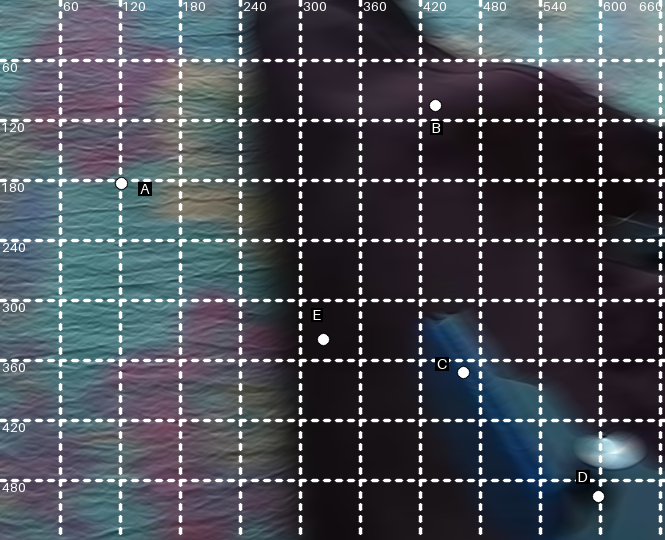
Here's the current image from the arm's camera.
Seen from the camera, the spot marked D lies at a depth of 7.8 cm.
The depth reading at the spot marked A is 16.3 cm.
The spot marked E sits 16.9 cm from the camera.
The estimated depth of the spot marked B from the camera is 20.7 cm.
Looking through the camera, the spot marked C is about 10.5 cm away.
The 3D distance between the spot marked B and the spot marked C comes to 12.5 cm.
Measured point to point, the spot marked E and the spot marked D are 10.0 cm apart.
